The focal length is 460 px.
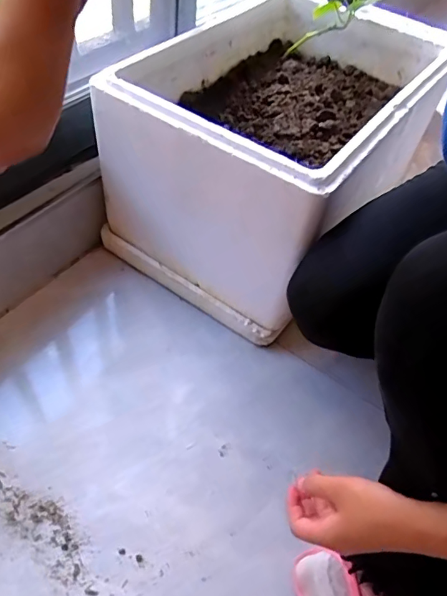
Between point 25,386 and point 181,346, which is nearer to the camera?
point 25,386

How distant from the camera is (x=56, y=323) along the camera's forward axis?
2.288 feet

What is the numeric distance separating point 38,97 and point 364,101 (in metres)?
0.611

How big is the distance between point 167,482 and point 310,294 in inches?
11.39

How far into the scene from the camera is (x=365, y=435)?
24.41 inches

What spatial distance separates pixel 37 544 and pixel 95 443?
0.126 m

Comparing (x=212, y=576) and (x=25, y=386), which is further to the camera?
(x=25, y=386)

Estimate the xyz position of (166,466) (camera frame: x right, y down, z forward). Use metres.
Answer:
(-0.071, 0.212, 0.569)

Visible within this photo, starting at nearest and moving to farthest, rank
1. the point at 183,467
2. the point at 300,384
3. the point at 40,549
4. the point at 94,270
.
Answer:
the point at 40,549 < the point at 183,467 < the point at 300,384 < the point at 94,270

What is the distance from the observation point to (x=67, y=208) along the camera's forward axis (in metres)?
0.682

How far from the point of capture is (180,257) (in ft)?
2.296

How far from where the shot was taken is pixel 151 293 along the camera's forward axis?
74.6cm

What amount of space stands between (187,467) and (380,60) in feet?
2.431

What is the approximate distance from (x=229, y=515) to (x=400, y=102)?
564 mm

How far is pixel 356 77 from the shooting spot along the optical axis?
2.662 ft

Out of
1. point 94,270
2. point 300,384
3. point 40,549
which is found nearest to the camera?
point 40,549

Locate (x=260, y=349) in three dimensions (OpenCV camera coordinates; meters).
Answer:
(0.056, 0.077, 0.686)

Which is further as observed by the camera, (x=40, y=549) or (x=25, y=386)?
(x=25, y=386)

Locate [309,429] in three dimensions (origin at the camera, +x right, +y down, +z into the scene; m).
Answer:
(0.117, 0.179, 0.624)

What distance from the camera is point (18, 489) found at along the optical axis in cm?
53.5

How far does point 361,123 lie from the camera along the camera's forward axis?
0.716 metres

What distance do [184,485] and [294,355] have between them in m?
0.250

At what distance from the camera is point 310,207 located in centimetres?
49.2
